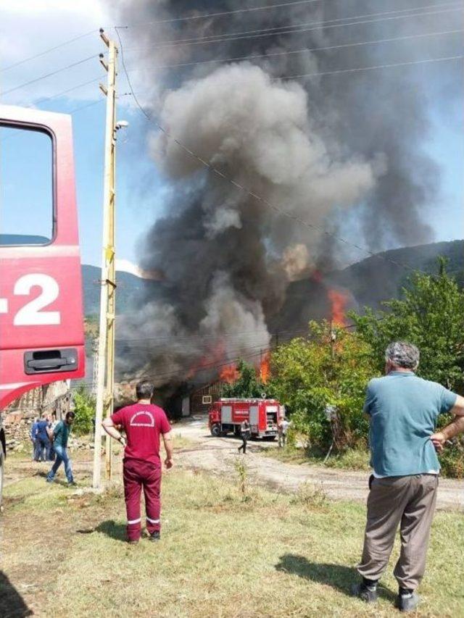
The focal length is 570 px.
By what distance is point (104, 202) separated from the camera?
32.4ft

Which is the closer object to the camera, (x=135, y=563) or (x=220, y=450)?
(x=135, y=563)

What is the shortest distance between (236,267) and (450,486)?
38.7 m

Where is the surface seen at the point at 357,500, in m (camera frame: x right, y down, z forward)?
(2.00, 3.06, 9.12)

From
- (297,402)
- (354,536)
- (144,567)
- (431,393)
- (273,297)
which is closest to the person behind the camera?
(431,393)

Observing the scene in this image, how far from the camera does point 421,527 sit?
3.80 m

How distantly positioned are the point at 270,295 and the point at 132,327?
1247 centimetres

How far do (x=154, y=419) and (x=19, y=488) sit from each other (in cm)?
541

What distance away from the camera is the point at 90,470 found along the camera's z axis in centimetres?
1412

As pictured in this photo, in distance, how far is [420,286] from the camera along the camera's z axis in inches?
583

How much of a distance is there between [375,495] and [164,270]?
45716 millimetres

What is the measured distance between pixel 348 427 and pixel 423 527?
41.0 ft

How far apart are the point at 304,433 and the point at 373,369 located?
3.50 metres

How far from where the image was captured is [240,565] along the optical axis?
15.2 ft

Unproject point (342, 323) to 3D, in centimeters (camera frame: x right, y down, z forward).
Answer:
(1000, 131, 5156)

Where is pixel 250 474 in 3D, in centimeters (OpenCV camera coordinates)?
(44, 396, 1366)

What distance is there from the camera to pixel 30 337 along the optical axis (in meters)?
3.47

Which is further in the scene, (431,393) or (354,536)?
(354,536)

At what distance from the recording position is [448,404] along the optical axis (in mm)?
3850

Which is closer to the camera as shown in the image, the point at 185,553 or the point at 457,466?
the point at 185,553

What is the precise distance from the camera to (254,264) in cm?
4906

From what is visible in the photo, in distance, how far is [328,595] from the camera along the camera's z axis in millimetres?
3947

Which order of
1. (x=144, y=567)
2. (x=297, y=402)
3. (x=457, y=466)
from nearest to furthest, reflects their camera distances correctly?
(x=144, y=567), (x=457, y=466), (x=297, y=402)
